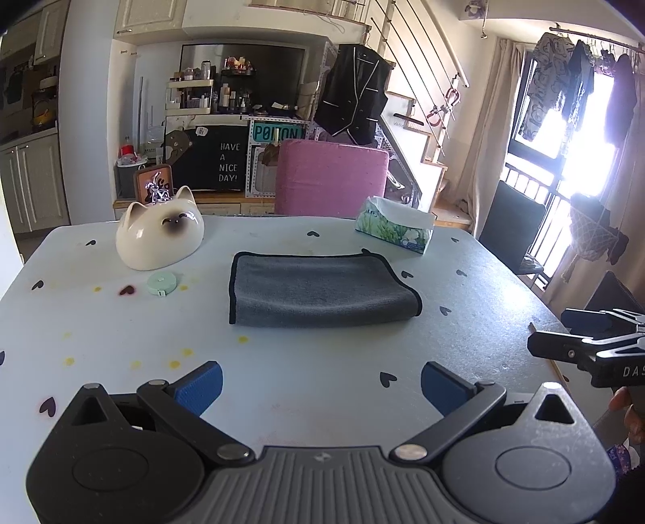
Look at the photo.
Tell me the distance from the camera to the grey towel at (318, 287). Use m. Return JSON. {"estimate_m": 0.50}
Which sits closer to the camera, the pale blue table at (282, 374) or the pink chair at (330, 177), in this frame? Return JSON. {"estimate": "pale blue table"}
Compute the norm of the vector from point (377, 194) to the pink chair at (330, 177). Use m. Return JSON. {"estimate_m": 0.40}
